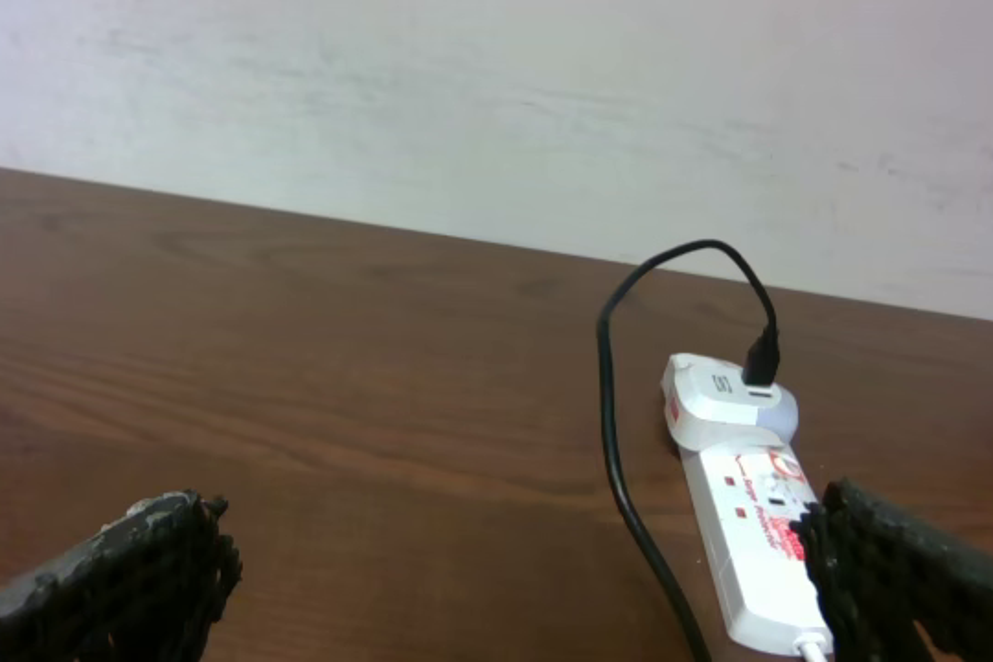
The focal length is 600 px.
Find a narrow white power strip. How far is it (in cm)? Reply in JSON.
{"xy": [732, 422], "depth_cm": 34.2}
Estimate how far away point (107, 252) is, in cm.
50.6
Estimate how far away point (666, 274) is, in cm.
62.1
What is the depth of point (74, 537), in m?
0.273
